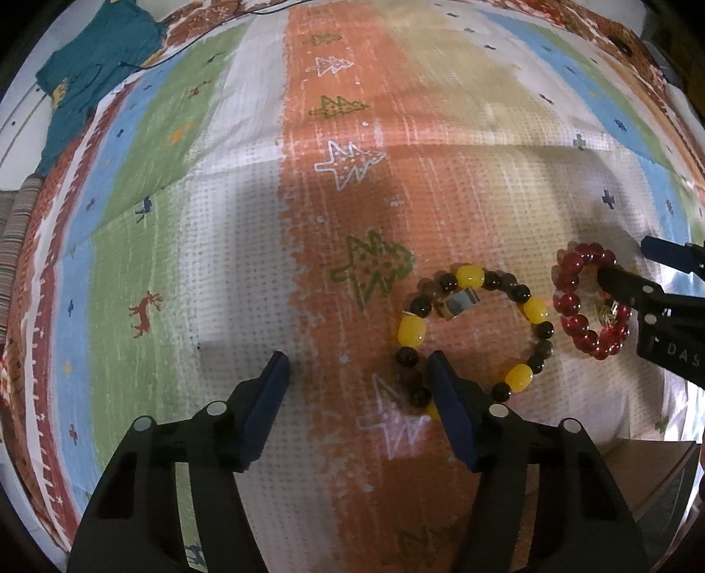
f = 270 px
From the camera, how far is the point at (434,209) (cm)? Number only.
13.4
Please estimate how far the point at (421,472) lies from the point at (434,209). Report lengths in cm. Number only.
13.0
Give the depth of the point at (168,428) relative to the camera. Report lengths in cm. Number only.
6.3
Estimate the camera's range to the point at (320,394). Report lengths in cm. Number only.
11.0
